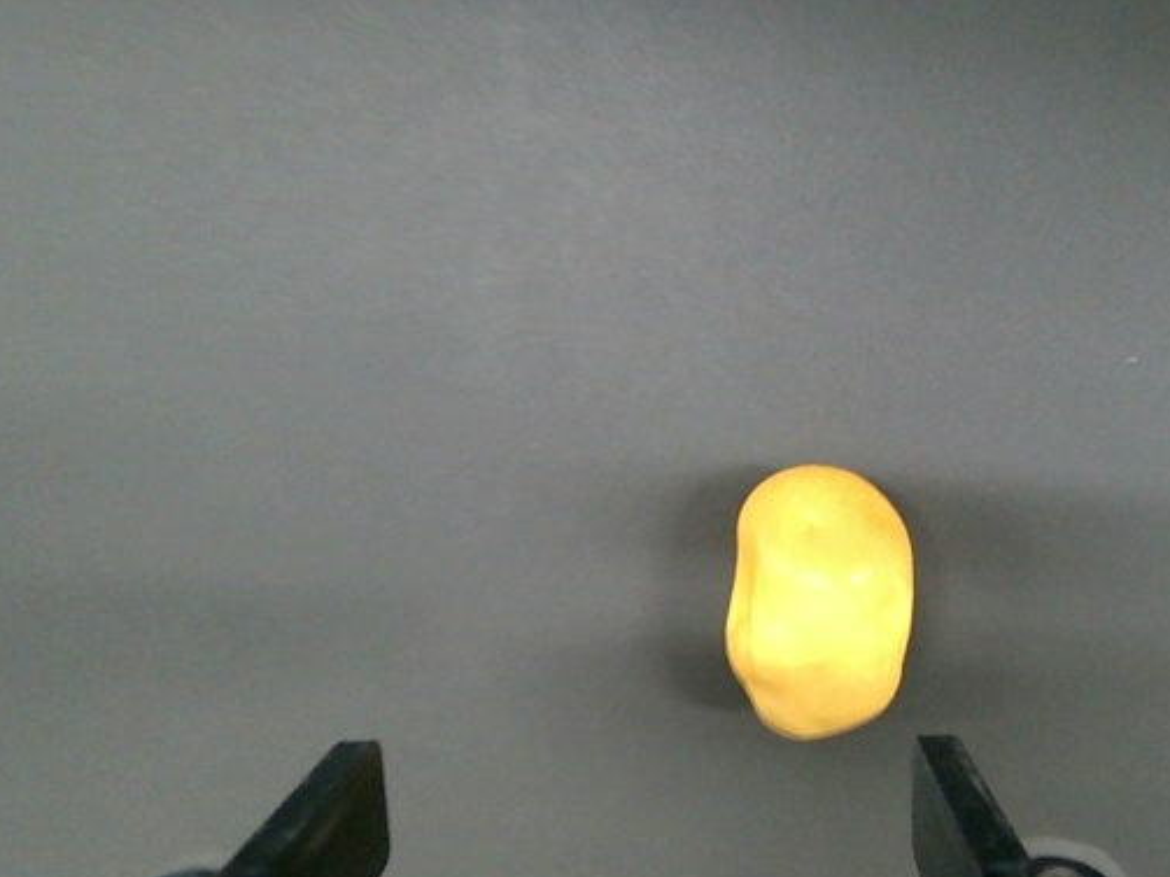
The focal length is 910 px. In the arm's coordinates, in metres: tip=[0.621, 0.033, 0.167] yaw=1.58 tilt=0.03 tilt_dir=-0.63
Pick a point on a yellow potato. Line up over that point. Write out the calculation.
Yellow potato: pixel (823, 586)
Going straight down, the gripper lands at: (690, 568)
Offset right in the picture: about 0.044 m
Offset up in the picture: about 0.007 m
Picture right, in the arm's axes = (cos(yaw), sin(yaw)) = (cos(1.58), sin(1.58)) = (-0.009, 1.000)
Picture up, in the arm's axes = (-sin(yaw), cos(yaw)) = (-1.000, -0.009)
Move = offset right * picture right + offset up * picture up = 0.044 * (-0.009, 1.000) + 0.007 * (-1.000, -0.009) = (-0.007, 0.044) m
New position = tip + move = (0.621, 0.033) + (-0.007, 0.044) = (0.614, 0.077) m
Distance to move = sqrt((-0.007)^2 + 0.044^2) = 0.045 m
Lined up before moving (within 0.02 m)? 0.045 >= 0.02, so no
